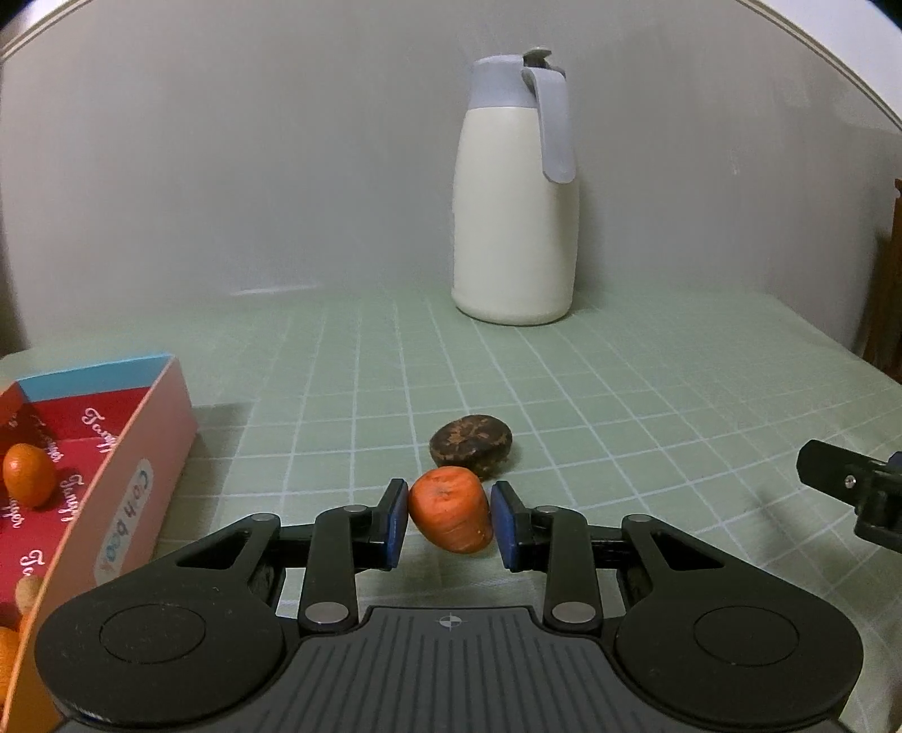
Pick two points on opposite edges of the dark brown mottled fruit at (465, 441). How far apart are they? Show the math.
Physical span ≈ 4.1 cm
Opposite edges: (435, 433), (508, 454)
Span in the image = √((508 − 435)² + (454 − 433)²) = 76 px
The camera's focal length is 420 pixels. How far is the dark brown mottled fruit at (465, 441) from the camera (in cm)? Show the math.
Distance = focal length × physical span ÷ span in the image = 420 × 4.1 ÷ 76 = 22.7 cm
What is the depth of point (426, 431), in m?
0.262
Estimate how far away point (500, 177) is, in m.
0.337
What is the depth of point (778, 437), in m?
0.243
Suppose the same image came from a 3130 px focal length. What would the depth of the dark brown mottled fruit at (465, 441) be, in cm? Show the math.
Distance = focal length × physical span ÷ span in the image = 3130 × 4.1 ÷ 76 = 168.9 cm
